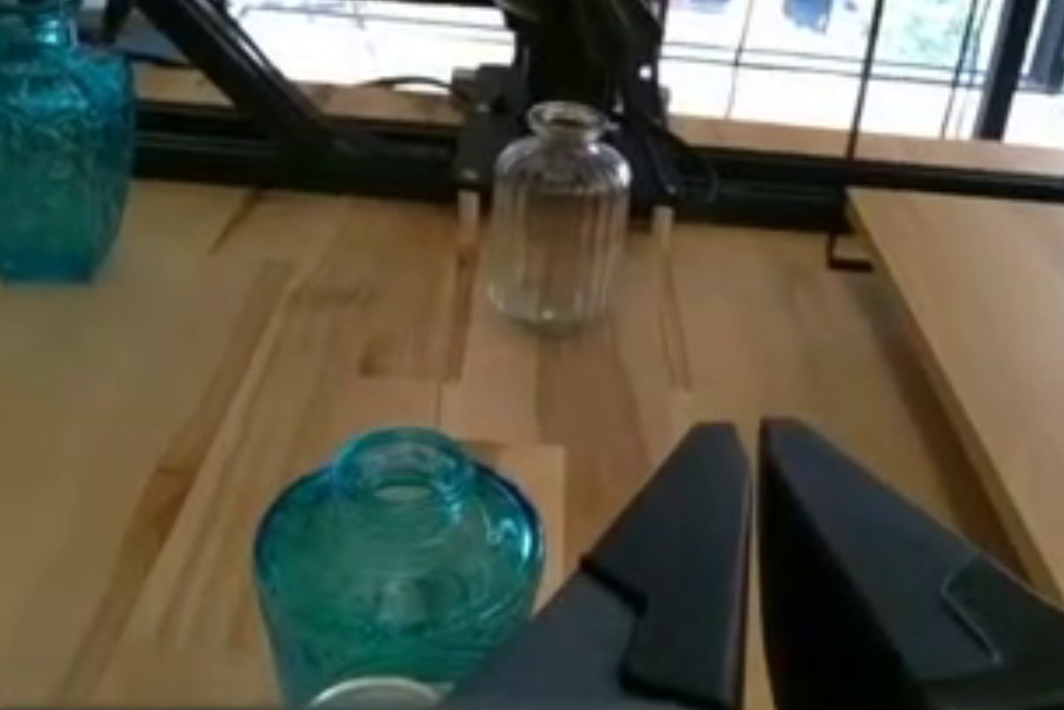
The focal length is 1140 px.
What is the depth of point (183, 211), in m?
0.596
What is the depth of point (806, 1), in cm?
324.6
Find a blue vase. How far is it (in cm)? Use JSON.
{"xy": [33, 96], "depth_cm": 47.4}
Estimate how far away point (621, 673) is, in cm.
6.0
